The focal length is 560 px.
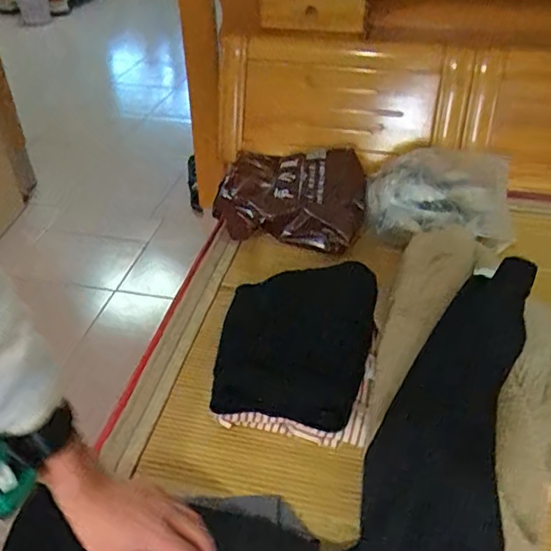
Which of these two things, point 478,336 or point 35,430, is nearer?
point 35,430

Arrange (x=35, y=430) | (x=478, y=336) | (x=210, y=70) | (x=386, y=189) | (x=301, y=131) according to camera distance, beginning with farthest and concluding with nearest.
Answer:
1. (x=210, y=70)
2. (x=301, y=131)
3. (x=386, y=189)
4. (x=478, y=336)
5. (x=35, y=430)

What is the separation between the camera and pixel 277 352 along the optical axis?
90.0 cm

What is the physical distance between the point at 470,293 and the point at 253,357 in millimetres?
343

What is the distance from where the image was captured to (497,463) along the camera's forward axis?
61.8cm

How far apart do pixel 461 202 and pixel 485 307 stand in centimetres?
34.8

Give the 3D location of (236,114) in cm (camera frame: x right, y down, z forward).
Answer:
(-9.5, -39.8, 137.9)

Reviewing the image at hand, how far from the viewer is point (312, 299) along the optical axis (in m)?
0.973

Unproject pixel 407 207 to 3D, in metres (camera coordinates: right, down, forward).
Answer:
(0.256, -0.131, 1.078)

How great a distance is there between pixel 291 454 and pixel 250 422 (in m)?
0.071

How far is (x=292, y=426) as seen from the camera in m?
0.779

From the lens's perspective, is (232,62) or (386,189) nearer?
(386,189)

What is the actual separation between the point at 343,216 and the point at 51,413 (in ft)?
2.361

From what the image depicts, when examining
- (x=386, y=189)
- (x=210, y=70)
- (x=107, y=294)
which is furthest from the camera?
(x=107, y=294)

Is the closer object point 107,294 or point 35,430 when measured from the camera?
point 35,430

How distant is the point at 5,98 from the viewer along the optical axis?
187.0 centimetres

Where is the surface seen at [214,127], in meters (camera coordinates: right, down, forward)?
(-0.163, -0.394, 1.481)

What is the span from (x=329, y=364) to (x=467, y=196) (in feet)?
1.527

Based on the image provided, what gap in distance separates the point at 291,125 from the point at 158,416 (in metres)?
0.772

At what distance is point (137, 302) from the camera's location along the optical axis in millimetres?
1748

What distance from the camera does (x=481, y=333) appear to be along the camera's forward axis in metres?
0.774

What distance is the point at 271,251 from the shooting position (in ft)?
3.684

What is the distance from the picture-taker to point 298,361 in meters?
0.888
